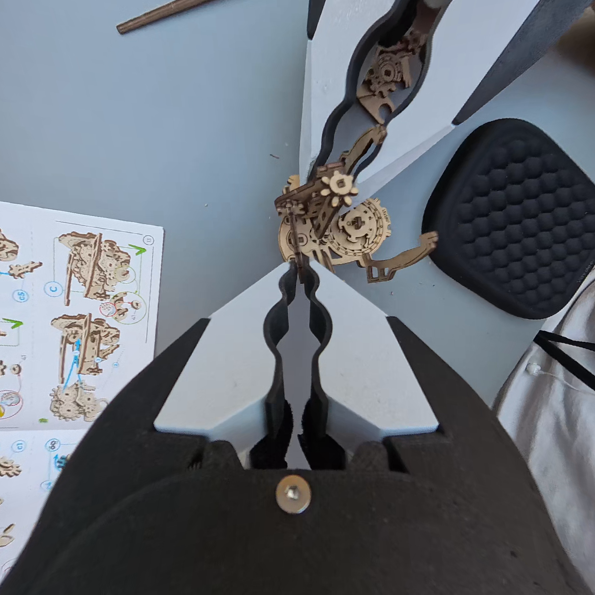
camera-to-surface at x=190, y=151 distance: 182 millimetres
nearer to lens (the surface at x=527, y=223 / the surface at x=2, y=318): The surface at x=2, y=318
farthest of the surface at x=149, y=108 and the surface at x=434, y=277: The surface at x=434, y=277
